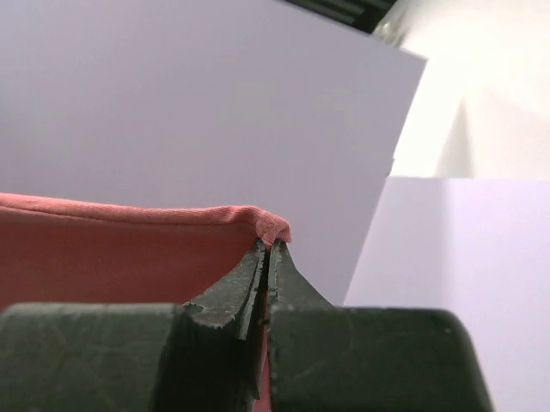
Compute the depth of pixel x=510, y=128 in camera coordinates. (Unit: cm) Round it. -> 63 cm.
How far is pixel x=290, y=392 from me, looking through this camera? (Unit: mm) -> 29 mm.
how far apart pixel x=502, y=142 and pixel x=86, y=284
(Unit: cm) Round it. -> 72 cm.
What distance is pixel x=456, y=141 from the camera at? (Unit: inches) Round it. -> 31 in.
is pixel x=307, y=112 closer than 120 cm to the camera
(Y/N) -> Y.
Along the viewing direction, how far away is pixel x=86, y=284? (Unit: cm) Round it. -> 18 cm.
